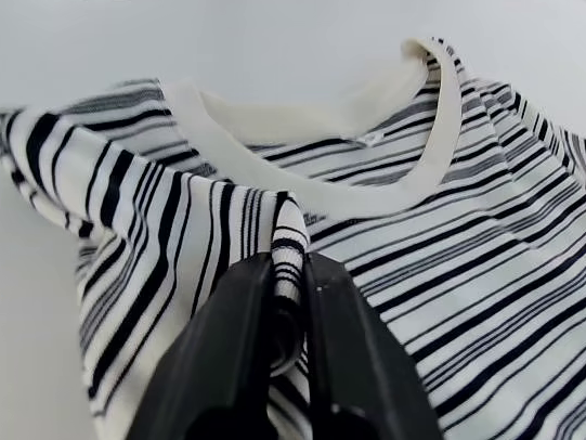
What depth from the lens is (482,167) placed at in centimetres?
18.6

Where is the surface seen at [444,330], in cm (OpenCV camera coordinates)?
(6.0, 4.3, 12.5)

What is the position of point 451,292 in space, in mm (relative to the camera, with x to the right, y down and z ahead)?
(67, 31, 136)

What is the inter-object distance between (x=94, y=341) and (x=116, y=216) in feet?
0.13

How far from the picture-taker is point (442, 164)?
0.587 feet

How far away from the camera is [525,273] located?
0.498 feet

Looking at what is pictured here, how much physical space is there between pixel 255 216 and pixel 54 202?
0.217 feet

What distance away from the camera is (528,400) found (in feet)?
0.41

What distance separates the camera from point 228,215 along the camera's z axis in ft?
0.38

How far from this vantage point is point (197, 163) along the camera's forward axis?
0.13 m

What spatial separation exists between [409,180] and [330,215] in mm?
53

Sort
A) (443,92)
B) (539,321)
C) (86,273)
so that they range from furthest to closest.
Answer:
(443,92), (539,321), (86,273)

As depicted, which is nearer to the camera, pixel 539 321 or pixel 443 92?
pixel 539 321

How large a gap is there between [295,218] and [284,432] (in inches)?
2.62

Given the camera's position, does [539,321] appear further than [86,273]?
Yes

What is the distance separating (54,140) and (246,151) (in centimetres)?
6.7

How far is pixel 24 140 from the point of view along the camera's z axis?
0.11m

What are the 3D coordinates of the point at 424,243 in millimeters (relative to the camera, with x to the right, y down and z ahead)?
(59, 11, 147)

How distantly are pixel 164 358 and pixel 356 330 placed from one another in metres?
0.04

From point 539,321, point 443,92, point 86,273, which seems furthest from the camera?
point 443,92

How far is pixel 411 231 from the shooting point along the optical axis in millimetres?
149

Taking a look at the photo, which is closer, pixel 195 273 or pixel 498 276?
pixel 195 273

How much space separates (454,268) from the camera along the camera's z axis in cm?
14.3
